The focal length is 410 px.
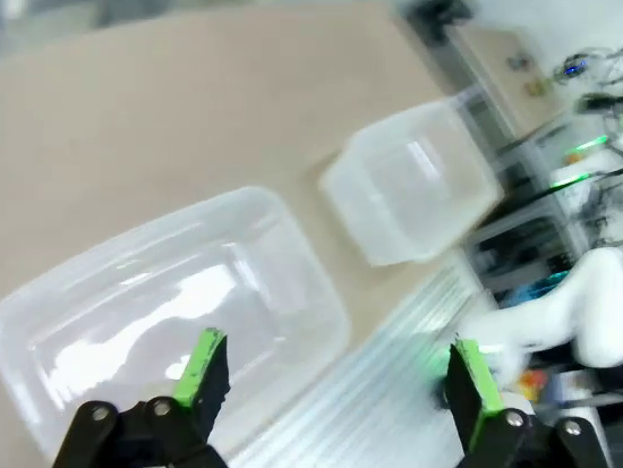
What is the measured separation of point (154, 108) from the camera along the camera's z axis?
0.52m

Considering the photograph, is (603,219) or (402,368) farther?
(603,219)

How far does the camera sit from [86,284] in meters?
0.40

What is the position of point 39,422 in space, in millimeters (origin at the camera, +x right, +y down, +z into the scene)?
(-279, 189, 322)

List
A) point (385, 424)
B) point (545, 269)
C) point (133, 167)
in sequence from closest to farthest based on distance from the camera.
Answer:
point (133, 167) → point (385, 424) → point (545, 269)

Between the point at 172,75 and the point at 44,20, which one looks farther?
the point at 44,20

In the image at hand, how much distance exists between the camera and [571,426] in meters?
0.08

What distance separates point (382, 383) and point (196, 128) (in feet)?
1.86

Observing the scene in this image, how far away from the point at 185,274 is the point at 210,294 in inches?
1.49

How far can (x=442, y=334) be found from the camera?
88.9 centimetres

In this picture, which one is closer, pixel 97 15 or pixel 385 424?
pixel 385 424

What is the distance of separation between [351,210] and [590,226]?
6.177ft

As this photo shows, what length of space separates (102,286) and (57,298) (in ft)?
0.18

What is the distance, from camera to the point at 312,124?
0.66 meters

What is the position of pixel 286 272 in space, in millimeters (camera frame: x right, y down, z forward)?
(-34, 51, 545)

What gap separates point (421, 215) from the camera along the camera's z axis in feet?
2.42

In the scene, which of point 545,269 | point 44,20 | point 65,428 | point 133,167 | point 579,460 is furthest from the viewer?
point 545,269

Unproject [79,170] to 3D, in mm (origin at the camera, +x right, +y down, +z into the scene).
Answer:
(-278, -77, 436)

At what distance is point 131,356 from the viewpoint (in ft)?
1.32

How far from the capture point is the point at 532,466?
0.09 metres

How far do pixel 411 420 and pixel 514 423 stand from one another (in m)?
0.77

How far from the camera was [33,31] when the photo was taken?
1208 millimetres

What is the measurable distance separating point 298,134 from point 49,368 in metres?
0.48
